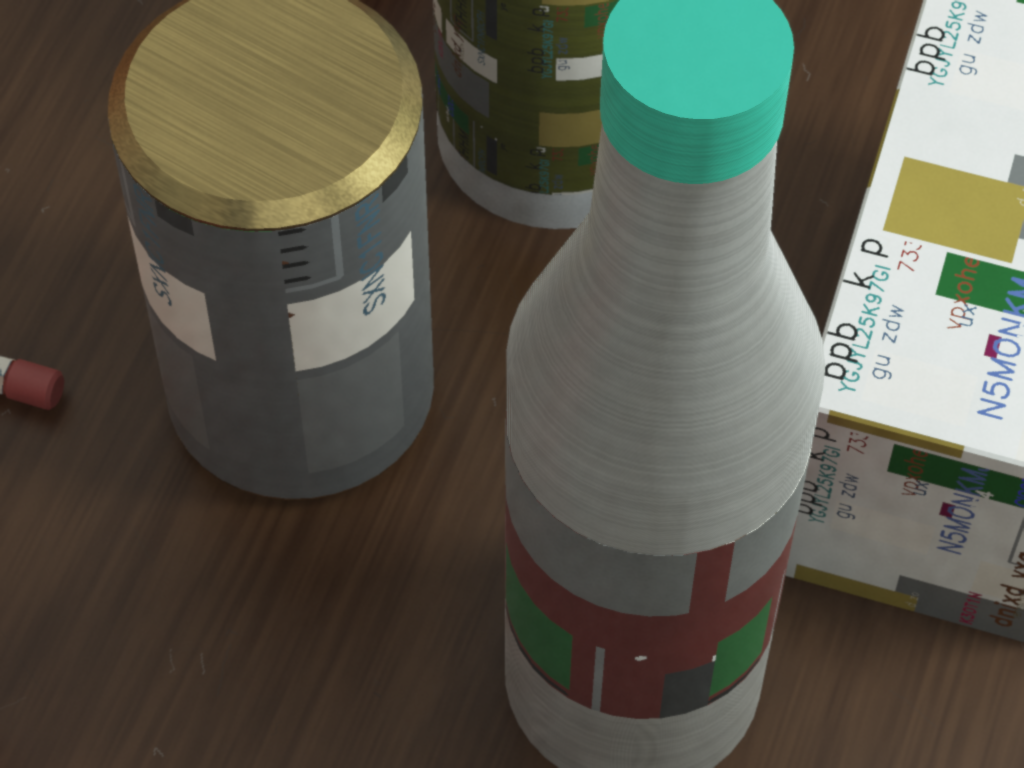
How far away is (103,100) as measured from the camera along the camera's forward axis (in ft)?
2.265

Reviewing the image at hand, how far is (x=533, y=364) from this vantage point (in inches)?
18.61

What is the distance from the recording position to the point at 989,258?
57.1 cm

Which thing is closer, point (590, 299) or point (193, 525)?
point (590, 299)

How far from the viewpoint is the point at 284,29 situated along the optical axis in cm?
54.7

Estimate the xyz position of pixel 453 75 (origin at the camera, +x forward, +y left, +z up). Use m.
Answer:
(0.638, 0.014, 0.076)

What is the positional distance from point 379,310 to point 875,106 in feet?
0.609

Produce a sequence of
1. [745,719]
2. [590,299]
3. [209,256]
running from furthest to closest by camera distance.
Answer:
[745,719]
[209,256]
[590,299]

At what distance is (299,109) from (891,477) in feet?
0.497

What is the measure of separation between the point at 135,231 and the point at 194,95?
36 millimetres

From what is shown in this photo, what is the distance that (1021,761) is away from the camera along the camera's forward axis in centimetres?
59.2

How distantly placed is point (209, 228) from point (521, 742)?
0.147m

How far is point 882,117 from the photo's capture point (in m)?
0.689

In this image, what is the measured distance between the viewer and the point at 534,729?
586mm

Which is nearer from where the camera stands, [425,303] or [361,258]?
[361,258]

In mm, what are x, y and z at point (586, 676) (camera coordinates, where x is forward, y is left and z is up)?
(542, -16, -61)

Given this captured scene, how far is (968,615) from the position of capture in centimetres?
60.4
